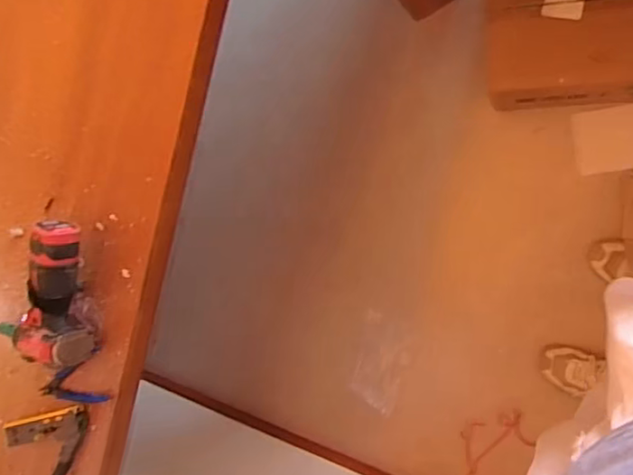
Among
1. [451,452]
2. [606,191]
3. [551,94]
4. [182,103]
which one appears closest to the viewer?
[182,103]

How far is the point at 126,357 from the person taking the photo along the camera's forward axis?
88.3 cm

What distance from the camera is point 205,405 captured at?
1.658 meters

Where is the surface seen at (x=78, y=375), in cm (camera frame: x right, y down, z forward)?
(-34.5, 20.4, 91.1)

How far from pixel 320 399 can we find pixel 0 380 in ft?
2.594

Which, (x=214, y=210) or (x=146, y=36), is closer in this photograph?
(x=146, y=36)

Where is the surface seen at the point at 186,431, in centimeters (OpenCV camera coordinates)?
(-36.3, 55.7, 172.3)

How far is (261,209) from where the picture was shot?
1.516 meters

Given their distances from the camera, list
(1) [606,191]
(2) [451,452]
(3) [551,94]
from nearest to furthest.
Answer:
(3) [551,94] → (1) [606,191] → (2) [451,452]

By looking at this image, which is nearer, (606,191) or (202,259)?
(606,191)

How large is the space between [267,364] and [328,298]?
240mm

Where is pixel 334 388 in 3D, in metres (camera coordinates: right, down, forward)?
(0.052, 0.402, 1.537)

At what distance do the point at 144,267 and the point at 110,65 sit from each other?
0.286m

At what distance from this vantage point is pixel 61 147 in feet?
2.961

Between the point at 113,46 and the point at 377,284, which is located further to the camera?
the point at 377,284

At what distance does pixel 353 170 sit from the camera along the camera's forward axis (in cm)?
151.6

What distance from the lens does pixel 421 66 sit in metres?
1.423

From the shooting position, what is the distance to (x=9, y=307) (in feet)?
3.124

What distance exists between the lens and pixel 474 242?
4.790 feet

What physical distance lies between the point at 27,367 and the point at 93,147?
0.361 m

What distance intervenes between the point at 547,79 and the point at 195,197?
0.851 meters

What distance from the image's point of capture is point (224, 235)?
150.3 cm

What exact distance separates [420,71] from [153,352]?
968mm
